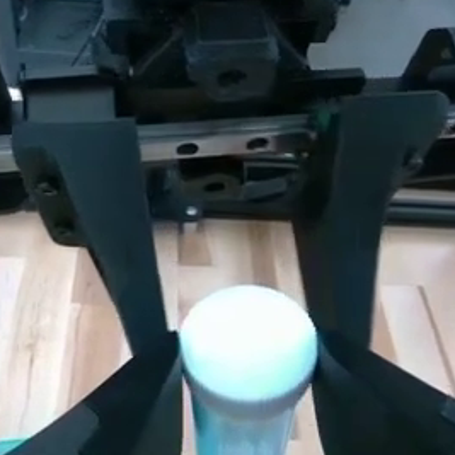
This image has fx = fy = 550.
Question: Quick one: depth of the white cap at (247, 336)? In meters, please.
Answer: approximately 0.101m

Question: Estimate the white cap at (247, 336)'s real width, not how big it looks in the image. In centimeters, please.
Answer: approximately 2.5cm

